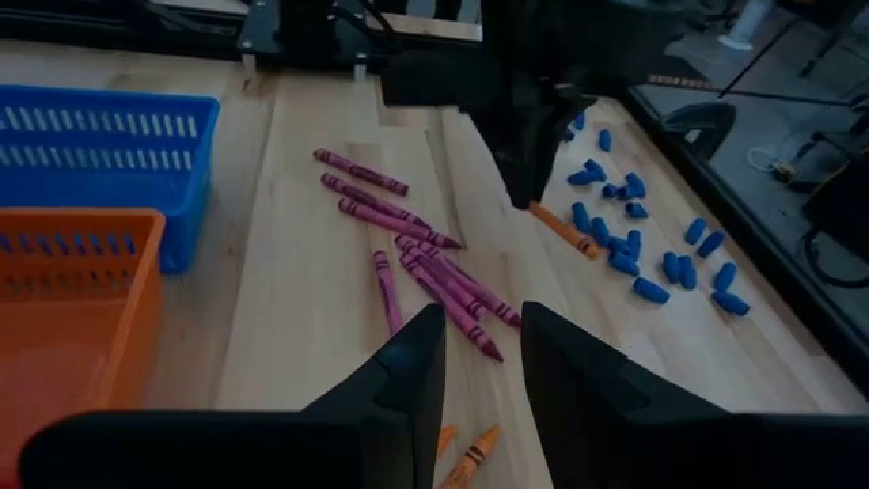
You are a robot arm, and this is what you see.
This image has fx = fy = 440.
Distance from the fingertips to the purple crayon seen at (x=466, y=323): 0.155 m.
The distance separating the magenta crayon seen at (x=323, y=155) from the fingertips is 0.280 m.
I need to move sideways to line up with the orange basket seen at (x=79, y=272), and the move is 0.193 m left.
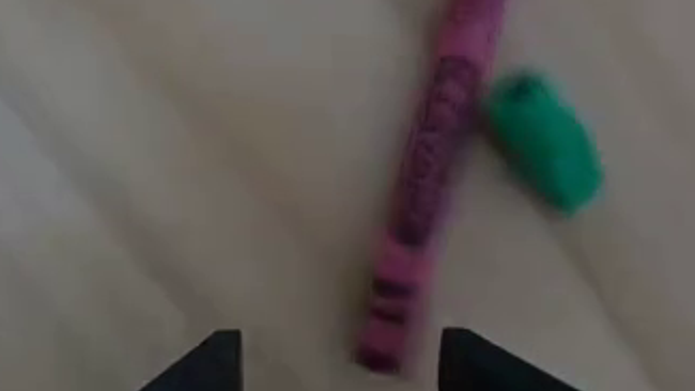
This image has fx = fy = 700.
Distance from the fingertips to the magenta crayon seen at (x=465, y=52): 0.052 m.
